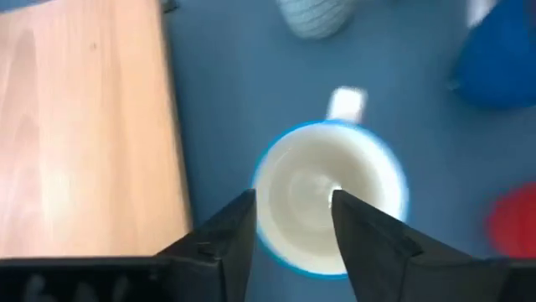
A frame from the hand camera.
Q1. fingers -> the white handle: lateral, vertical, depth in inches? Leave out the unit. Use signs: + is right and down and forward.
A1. [+2.5, -0.7, +6.3]

